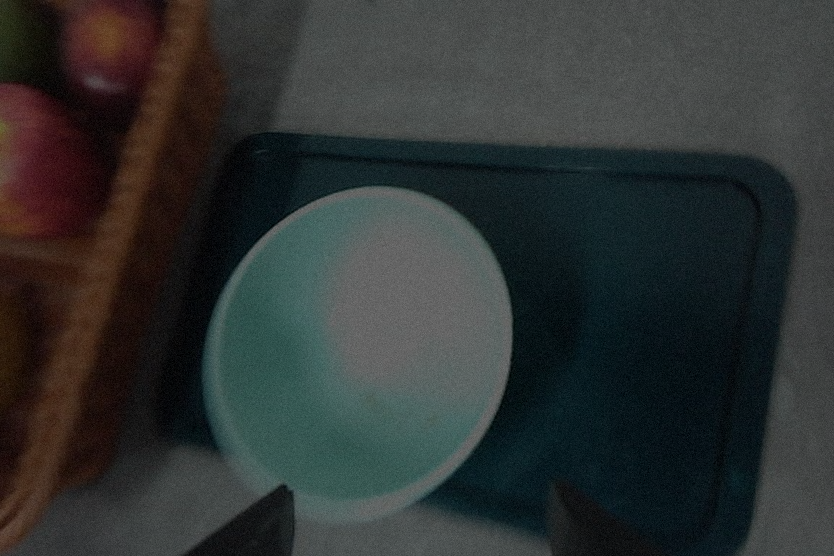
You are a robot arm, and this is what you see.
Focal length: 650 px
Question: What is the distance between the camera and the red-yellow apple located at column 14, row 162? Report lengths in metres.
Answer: 0.297

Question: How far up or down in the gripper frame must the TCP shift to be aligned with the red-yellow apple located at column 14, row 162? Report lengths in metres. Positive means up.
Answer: 0.042

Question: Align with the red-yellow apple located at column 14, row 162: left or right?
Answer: left

